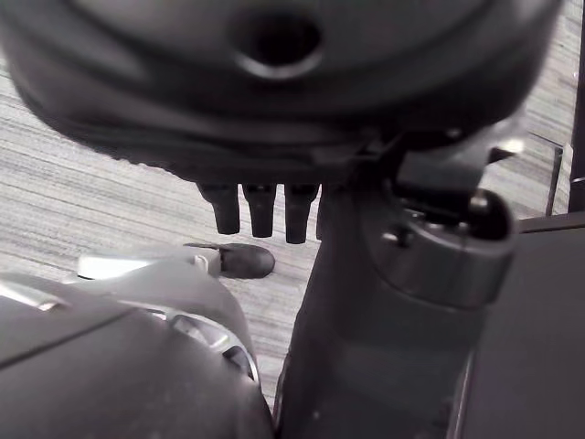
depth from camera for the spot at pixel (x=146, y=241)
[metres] Approx. 0.558 m
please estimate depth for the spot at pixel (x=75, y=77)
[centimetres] Approx. 4.7 cm
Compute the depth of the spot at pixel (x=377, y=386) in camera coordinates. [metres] Approx. 0.074 m
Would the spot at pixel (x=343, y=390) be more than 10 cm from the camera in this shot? No
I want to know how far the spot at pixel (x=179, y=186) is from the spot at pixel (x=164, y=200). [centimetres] Approx. 4.4 cm
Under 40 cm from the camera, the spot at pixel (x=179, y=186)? No
